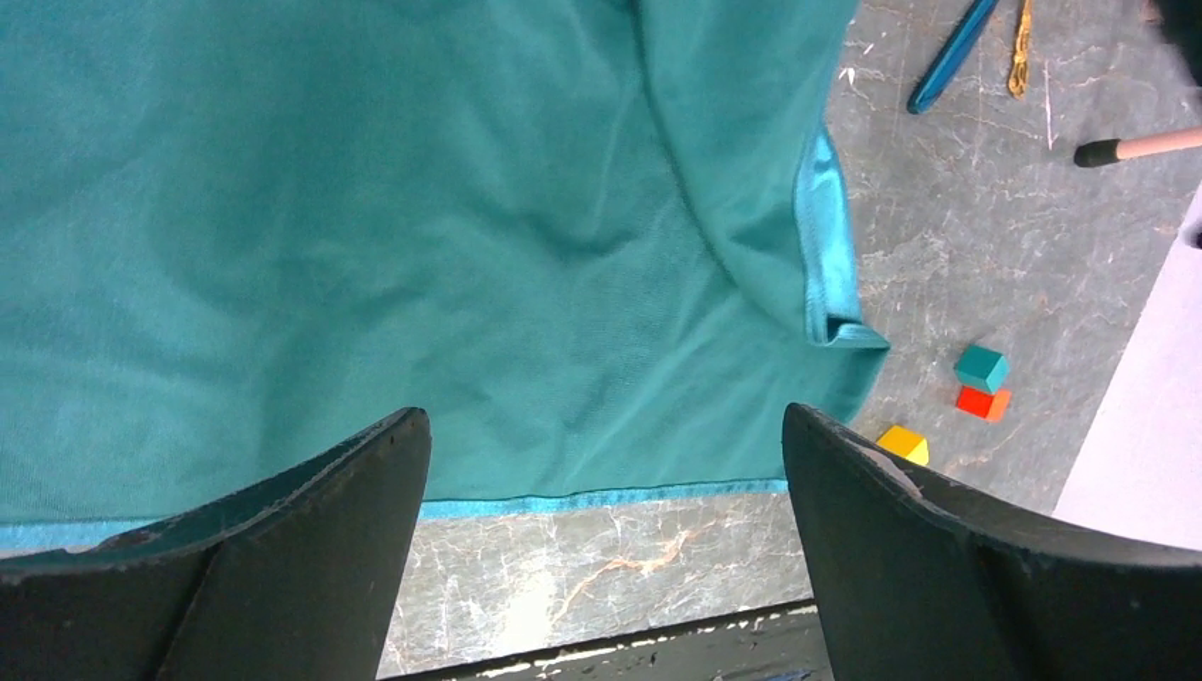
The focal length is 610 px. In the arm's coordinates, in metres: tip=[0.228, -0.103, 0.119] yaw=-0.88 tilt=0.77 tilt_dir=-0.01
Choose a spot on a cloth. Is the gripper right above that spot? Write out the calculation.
Cloth: at (474, 209)
Spot straight below the gripper: (451, 315)
Offset right in the picture ≈ 0.012 m
Offset up in the picture ≈ 0.041 m
Picture right, in the arm's axes = (cos(yaw), sin(yaw)) = (cos(-0.88), sin(-0.88)) = (0.637, -0.771)
Picture up, in the arm's axes = (-sin(yaw), cos(yaw)) = (0.771, 0.637)
Move = offset right × picture right + offset up × picture up = 0.012 × (0.637, -0.771) + 0.041 × (0.771, 0.637) = (0.039, 0.017) m
Goal = tip + move = (0.228, -0.103) + (0.039, 0.017) = (0.267, -0.086) m
Length of the move = √(0.039² + 0.017²) = 0.043 m
Lined up (within 0.02 m)? 0.043 ≥ 0.02, so no
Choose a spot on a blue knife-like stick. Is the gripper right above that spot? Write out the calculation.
Blue knife-like stick: at (957, 46)
Spot straight below the gripper: (451, 315)
Offset right in the picture ≈ 0.307 m
Offset up in the picture ≈ 0.116 m
Picture right, in the arm's axes = (cos(yaw), sin(yaw)) = (cos(-0.88), sin(-0.88)) = (0.637, -0.771)
Picture up, in the arm's axes = (-sin(yaw), cos(yaw)) = (0.771, 0.637)
Move = offset right × picture right + offset up × picture up = 0.307 × (0.637, -0.771) + 0.116 × (0.771, 0.637) = (0.285, -0.163) m
Goal = tip + move = (0.228, -0.103) + (0.285, -0.163) = (0.513, -0.266) m
Length of the move = √(0.285² + (-0.163)²) = 0.328 m
Lined up (within 0.02 m)? 0.328 ≥ 0.02, so no
